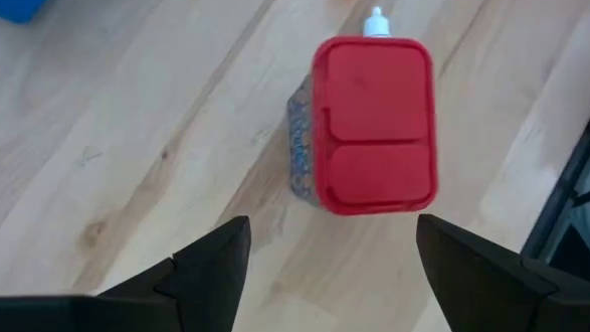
### distance point 268,1 and point 535,216
Answer in inches. Round it.
9 in

### I need to know: is point 535,216 nearer the camera than point 113,142 is?
No

### What distance separates point 442,294 from the camera, in inches? Round it.
4 in

